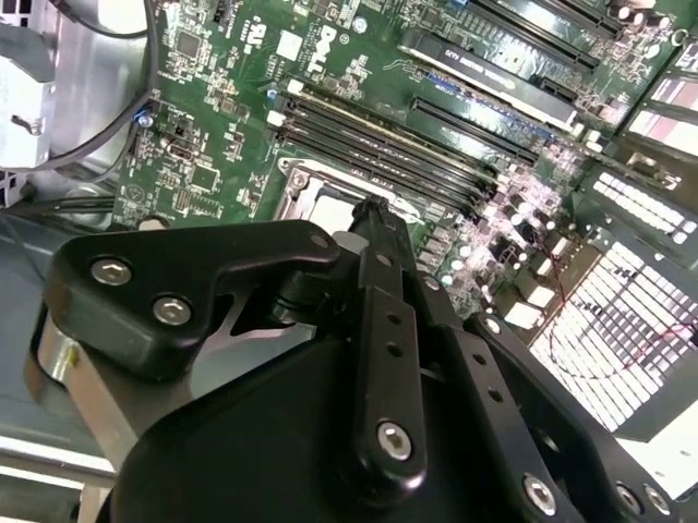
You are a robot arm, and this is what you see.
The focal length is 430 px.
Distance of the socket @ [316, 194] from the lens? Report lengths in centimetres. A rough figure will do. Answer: Maybe 29 cm.
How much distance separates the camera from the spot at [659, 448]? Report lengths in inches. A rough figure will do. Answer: 8 in, roughly.
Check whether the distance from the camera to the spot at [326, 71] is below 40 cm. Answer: Yep
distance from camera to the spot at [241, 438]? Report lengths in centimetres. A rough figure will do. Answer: It's 6 cm away.
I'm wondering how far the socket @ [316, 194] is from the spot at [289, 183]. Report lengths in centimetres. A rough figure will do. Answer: Just about 2 cm.
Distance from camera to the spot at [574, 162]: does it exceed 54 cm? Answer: Nope
